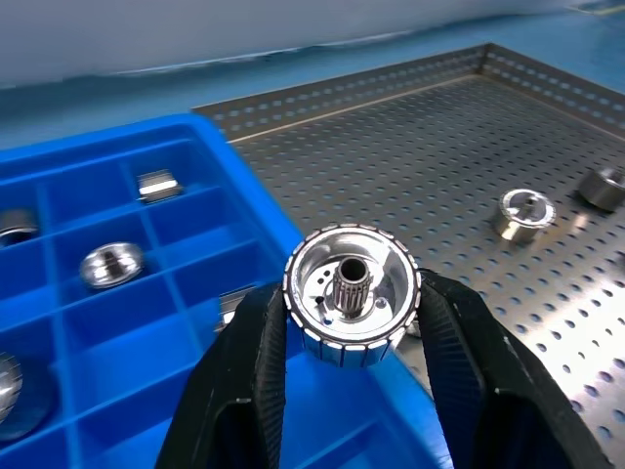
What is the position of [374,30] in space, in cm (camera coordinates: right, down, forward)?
(9.4, -32.0, 58.6)

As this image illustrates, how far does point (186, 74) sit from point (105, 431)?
42.3 centimetres

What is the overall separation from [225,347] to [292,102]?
0.352 metres

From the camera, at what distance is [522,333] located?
0.751 feet

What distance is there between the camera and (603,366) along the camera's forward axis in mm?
216

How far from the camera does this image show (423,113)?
415 mm

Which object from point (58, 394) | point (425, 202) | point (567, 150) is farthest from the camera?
point (567, 150)

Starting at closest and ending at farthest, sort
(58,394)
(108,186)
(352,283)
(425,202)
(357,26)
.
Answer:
1. (352,283)
2. (58,394)
3. (108,186)
4. (425,202)
5. (357,26)

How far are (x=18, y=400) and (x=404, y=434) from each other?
0.159m

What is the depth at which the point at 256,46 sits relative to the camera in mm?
512

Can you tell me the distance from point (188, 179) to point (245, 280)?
0.106m

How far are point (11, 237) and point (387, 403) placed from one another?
229mm

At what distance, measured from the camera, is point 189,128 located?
26.9cm

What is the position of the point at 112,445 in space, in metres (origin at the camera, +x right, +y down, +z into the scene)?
(-0.088, 0.090, 0.167)

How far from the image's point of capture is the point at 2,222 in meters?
0.222

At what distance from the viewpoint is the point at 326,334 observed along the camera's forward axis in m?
0.096

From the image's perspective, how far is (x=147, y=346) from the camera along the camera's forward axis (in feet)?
0.674

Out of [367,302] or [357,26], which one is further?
[357,26]

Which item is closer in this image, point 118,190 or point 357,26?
point 118,190

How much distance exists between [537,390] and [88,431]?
0.163 meters

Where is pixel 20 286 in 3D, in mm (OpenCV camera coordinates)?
(-164, 27, 213)

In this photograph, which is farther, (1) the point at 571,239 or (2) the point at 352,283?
(1) the point at 571,239

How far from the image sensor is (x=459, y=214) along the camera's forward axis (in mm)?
302
